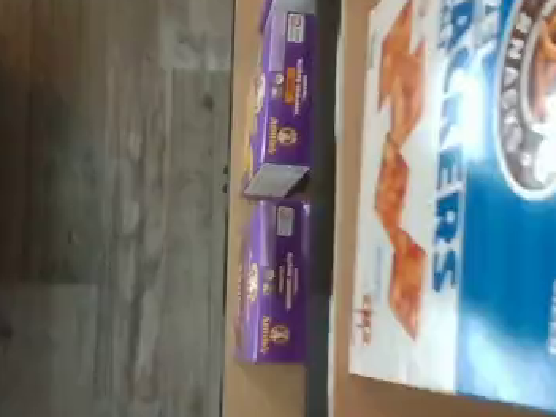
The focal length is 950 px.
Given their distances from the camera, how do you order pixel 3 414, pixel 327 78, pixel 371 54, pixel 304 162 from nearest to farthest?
pixel 371 54
pixel 327 78
pixel 304 162
pixel 3 414

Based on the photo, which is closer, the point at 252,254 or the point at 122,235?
the point at 252,254

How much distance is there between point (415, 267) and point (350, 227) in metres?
0.094

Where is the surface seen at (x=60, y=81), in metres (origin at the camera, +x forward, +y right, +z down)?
(1.074, -0.240, -0.140)

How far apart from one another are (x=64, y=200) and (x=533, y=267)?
3.008 ft

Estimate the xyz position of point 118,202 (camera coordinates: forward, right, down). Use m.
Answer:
(1.063, -0.177, -0.007)

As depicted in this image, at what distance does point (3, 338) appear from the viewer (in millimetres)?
1027

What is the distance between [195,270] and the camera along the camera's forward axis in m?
1.062

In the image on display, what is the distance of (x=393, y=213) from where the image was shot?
0.969 ft

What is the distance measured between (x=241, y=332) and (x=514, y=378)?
28.54 inches

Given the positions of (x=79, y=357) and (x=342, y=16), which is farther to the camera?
(x=79, y=357)

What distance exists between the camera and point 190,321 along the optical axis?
105.4cm

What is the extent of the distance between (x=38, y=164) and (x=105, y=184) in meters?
0.074

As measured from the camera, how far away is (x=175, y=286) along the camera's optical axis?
1057 millimetres

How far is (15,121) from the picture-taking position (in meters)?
1.062

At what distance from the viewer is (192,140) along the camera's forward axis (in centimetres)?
108.3

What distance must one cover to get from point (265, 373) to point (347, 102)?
25.99 inches

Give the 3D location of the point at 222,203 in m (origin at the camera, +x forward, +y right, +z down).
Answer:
(1.077, -0.063, -0.005)

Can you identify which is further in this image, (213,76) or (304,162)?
(213,76)

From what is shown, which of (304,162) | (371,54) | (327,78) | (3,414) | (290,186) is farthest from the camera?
(3,414)

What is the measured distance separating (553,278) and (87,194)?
92.4 cm

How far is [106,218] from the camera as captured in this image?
3.473 feet

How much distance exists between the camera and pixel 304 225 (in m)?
0.819
